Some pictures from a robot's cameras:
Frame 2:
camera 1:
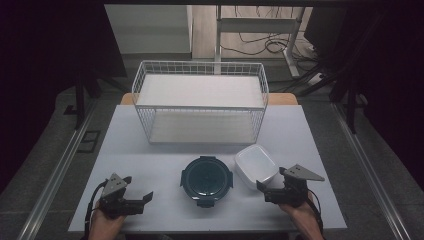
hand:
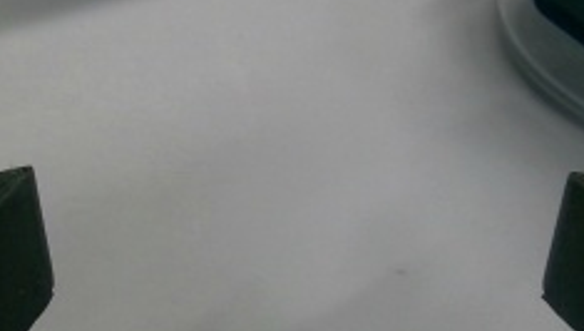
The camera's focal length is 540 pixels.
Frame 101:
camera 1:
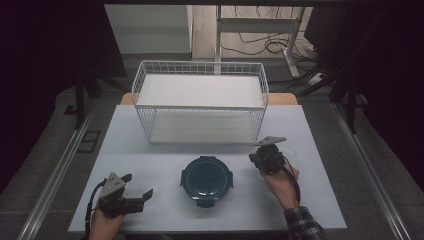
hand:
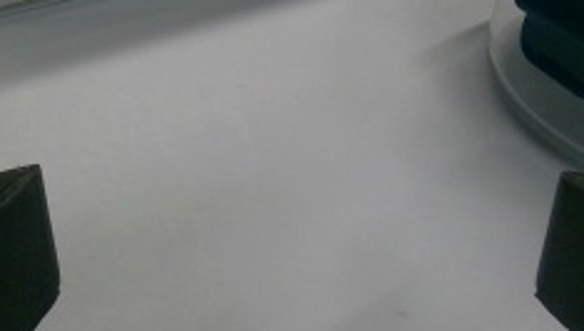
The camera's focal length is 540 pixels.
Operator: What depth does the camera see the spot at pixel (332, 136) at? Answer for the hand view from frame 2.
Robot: About 182 mm.
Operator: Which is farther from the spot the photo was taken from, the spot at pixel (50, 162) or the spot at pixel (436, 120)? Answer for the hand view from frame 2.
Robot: The spot at pixel (436, 120).
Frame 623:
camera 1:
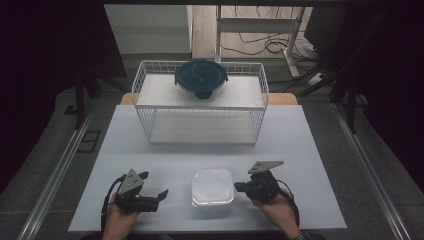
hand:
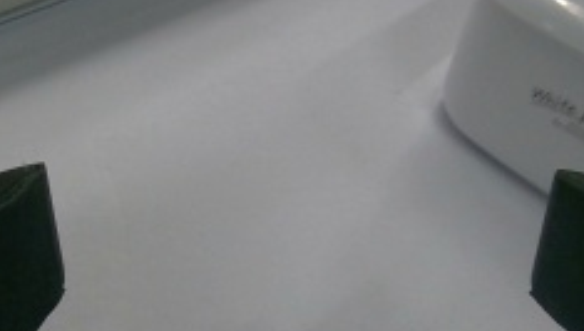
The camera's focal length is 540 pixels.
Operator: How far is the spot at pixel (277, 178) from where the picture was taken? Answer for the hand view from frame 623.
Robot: About 184 mm.
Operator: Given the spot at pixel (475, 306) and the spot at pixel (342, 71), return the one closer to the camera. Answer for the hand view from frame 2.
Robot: The spot at pixel (475, 306).
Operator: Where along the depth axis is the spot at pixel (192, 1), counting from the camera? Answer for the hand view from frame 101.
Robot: About 251 mm.
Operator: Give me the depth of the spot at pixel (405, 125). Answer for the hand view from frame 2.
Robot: About 190 mm.
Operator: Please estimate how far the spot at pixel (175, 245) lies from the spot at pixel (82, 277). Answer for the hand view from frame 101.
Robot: About 28 mm.
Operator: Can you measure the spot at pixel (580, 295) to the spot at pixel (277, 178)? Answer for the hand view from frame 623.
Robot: About 111 mm.
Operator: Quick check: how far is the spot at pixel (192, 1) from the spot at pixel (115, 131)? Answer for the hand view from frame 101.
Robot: About 90 mm.
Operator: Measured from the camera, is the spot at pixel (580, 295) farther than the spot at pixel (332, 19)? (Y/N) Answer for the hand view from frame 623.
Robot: N.
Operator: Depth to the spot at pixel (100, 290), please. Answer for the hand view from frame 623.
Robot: About 150 mm.
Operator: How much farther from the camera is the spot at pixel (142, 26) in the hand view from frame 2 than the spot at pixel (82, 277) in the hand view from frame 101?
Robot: 55 mm.
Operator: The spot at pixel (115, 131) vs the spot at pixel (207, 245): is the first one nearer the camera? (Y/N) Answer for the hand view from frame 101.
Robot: N.
